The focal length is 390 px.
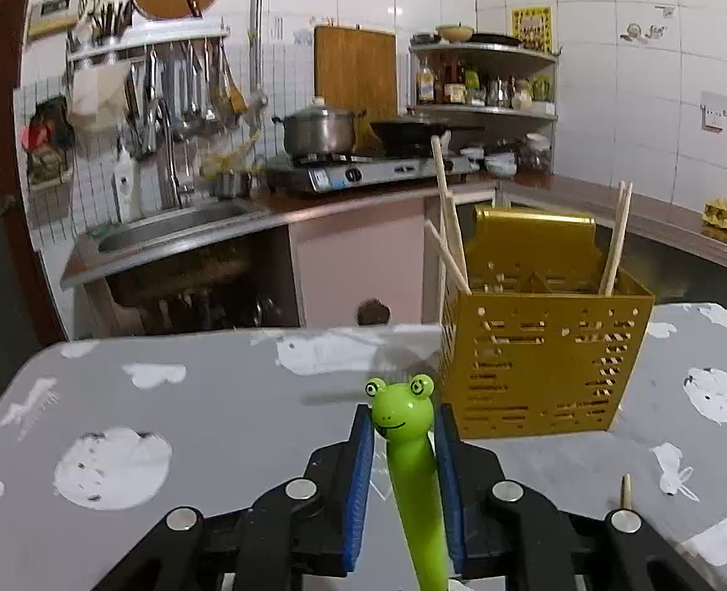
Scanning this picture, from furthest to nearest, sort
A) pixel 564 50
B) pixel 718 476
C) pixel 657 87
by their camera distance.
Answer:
pixel 564 50
pixel 657 87
pixel 718 476

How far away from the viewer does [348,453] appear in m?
0.089

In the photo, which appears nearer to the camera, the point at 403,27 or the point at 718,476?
the point at 718,476

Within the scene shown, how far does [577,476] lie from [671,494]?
0.085 metres

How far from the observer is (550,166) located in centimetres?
180.3

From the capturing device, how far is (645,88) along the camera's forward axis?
125.8 cm

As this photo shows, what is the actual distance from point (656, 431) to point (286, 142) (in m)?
1.274

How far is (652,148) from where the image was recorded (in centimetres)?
133.6

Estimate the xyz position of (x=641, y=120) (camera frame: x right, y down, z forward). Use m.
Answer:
(1.247, -0.842, 1.332)

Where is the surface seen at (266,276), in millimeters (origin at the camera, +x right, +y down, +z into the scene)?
(-314, -64, 1238)

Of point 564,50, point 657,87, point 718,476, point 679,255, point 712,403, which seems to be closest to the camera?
point 718,476

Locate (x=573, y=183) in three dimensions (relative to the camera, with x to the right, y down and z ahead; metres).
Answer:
(0.930, -0.522, 1.537)

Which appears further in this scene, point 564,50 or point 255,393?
point 564,50

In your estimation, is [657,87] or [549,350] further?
[657,87]

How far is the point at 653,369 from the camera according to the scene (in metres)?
0.338

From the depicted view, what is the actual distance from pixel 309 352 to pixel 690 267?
4.139ft

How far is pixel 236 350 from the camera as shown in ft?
1.345

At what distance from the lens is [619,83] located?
1.354 m

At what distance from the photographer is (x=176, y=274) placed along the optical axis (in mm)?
955

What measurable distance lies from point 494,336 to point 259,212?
91.5 cm

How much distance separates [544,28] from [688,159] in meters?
1.005

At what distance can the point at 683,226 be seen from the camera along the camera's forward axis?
0.943 meters

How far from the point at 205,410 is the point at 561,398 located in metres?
0.305
